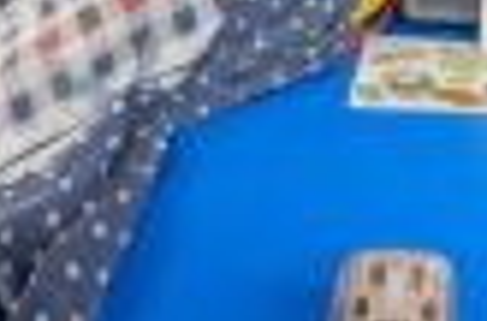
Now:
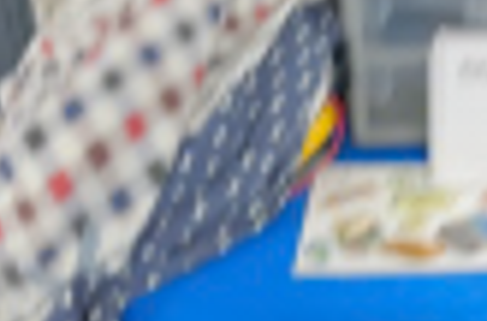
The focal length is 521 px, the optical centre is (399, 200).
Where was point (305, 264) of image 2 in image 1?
[359, 101]
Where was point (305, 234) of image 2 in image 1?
[358, 80]
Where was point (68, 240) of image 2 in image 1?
[127, 54]
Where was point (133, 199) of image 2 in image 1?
[198, 21]
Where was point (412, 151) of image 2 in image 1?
[459, 29]
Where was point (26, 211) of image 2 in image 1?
[90, 19]
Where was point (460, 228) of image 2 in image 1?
out of view
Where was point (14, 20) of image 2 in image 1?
out of view
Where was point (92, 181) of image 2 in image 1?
out of view
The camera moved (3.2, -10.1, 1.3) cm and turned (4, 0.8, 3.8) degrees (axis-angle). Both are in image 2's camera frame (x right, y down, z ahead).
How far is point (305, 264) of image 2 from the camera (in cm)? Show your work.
Match in image 1: (359, 101)
Lens distortion: small
Without the rotation = (359, 101) rotated by (-4, -0.8, -3.8) degrees = (347, 141)
Shift in y = 141 - 264 = -123 px
Pixels from centre = 141 - 200 = -59 px
Depth = (focal length * move down - pixels from centre * move ahead) / shift = (521 * (-10.1) - (-59) * 1.3) / (-123) = (-5262.1 - (-76.7)) / (-123) = -5185.4 / (-123) = 42.2 cm
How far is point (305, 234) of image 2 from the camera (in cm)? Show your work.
Match in image 1: (358, 80)
Lens distortion: small
Without the rotation = (358, 80) rotated by (-4, -0.8, -3.8) degrees = (345, 121)
Shift in y = 121 - 234 = -113 px
Pixels from centre = 121 - 200 = -79 px
Depth = (focal length * move down - pixels from centre * move ahead) / shift = (521 * (-10.1) - (-79) * 1.3) / (-113) = (-5262.1 - (-102.7)) / (-113) = -5159.4 / (-113) = 45.7 cm
